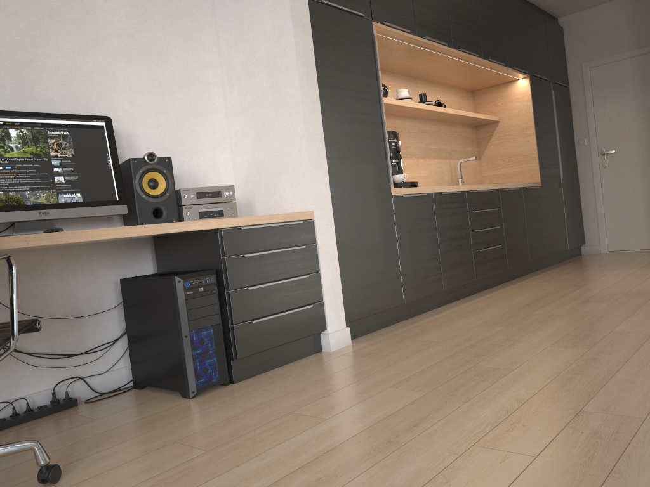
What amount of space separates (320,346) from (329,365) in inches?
12.5

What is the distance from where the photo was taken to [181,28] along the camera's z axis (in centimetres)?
313

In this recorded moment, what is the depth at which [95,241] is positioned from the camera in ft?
7.60

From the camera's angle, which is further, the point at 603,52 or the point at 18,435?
the point at 603,52

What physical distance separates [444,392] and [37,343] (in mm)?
1732

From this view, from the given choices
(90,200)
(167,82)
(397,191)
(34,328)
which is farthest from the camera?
(397,191)

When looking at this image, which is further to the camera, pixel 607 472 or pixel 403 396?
pixel 403 396

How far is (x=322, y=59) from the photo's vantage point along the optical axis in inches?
122

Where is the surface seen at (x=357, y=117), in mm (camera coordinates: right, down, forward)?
(188, -740, 3308)

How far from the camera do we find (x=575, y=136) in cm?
640

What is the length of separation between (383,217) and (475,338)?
0.95 meters

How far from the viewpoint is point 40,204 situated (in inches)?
91.9

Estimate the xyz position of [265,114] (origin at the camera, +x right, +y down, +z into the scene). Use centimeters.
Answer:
(-33, -72, 313)

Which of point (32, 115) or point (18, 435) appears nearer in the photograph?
point (18, 435)

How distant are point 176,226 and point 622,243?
5.48m

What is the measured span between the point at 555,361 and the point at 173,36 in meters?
2.53

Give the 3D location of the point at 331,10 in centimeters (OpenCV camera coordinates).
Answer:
(4, -132, 320)

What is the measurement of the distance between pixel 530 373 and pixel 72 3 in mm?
2632

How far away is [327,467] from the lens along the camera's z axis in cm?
155

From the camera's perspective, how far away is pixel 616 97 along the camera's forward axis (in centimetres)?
609

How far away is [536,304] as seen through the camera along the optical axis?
3.64 m

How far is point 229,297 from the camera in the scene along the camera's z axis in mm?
2512

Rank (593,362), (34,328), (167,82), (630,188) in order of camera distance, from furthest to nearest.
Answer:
(630,188)
(167,82)
(593,362)
(34,328)
